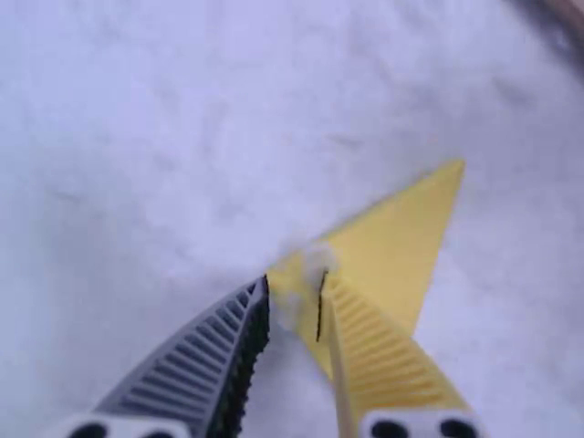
depth of the point at (x=387, y=160):
117 mm
est. distance the point at (x=66, y=77) to the point at (x=387, y=160):
96 mm
estimated depth of the point at (x=66, y=77):
121 mm
